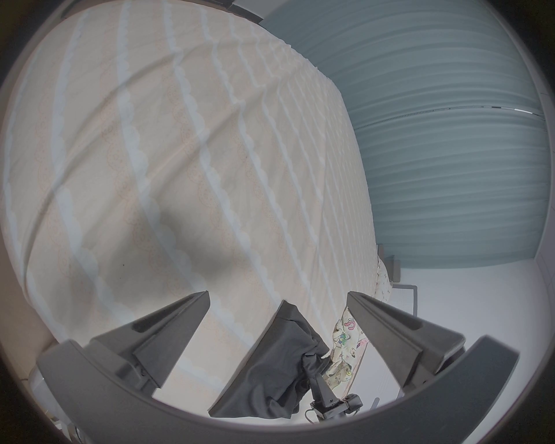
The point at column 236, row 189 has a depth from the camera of 7.2 inches.
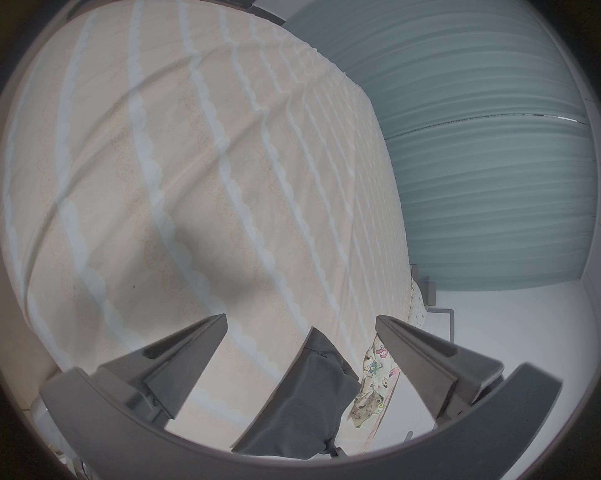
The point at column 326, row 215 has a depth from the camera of 10.9 inches.
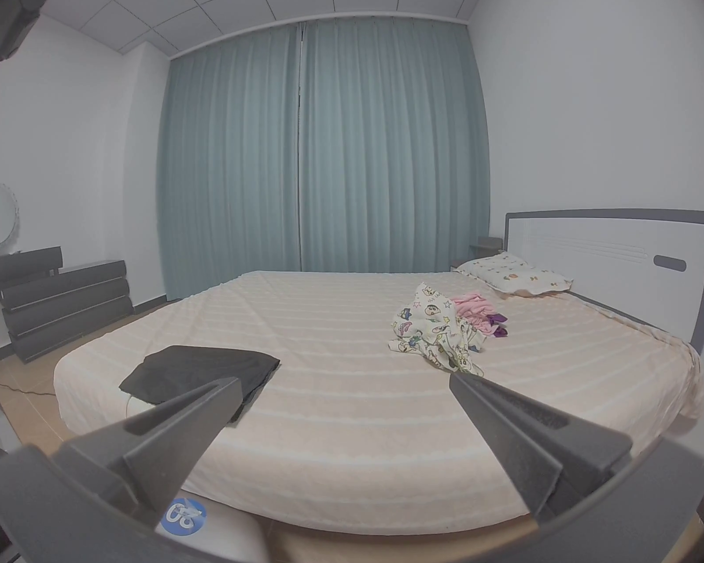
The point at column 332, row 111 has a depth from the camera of 64.8 inches.
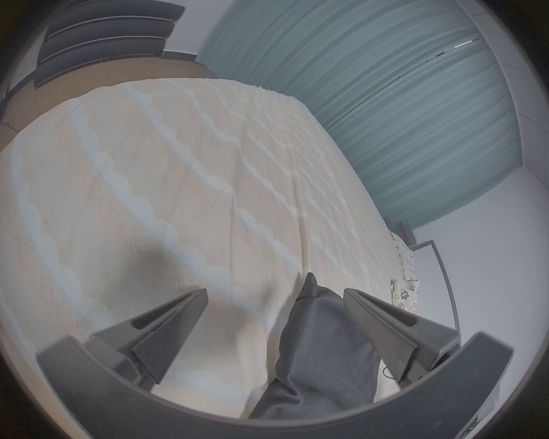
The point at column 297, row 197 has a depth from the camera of 9.5 inches.
